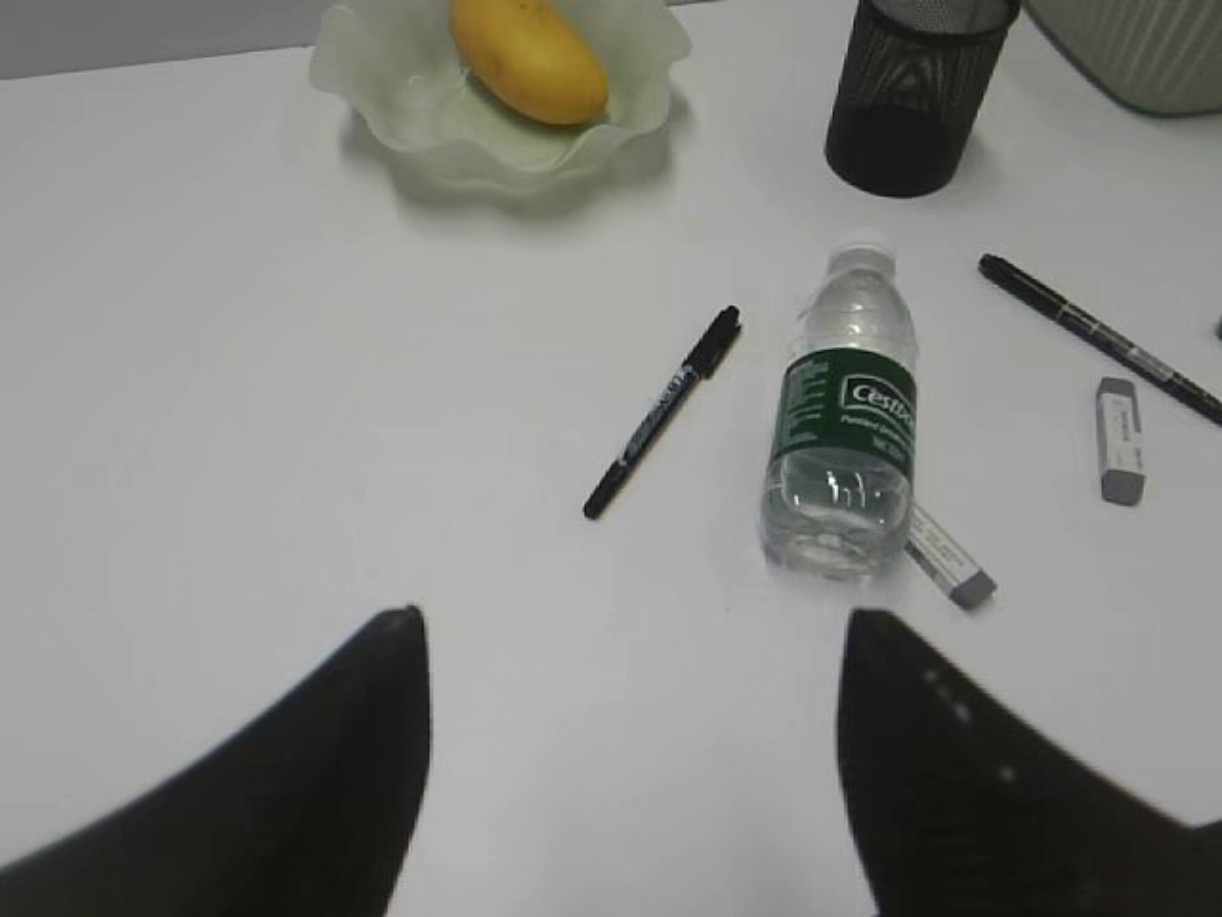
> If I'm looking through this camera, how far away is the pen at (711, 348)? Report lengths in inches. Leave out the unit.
18.3
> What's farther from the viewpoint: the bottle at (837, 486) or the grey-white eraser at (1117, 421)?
grey-white eraser
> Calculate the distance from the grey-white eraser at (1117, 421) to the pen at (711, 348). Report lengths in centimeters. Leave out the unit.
19.1
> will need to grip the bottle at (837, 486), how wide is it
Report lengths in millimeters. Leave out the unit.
54
